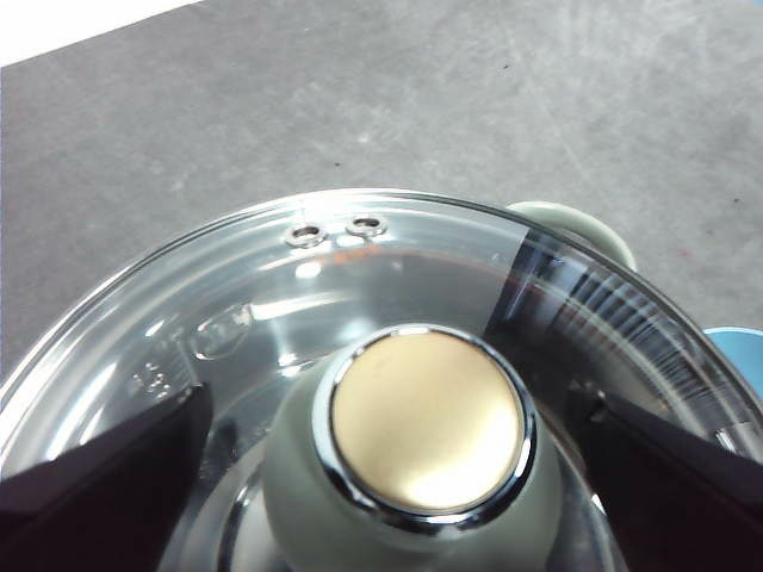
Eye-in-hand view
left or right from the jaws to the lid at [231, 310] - left
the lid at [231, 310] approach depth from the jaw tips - 7.4 centimetres
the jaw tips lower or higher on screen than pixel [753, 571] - higher
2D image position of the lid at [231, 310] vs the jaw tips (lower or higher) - higher
